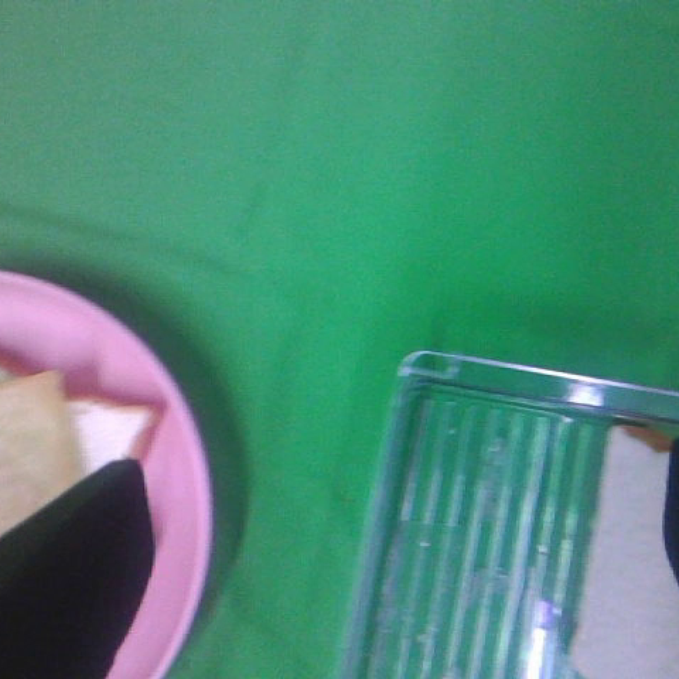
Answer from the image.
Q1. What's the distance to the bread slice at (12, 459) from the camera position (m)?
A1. 0.291

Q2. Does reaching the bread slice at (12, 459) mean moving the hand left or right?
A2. left

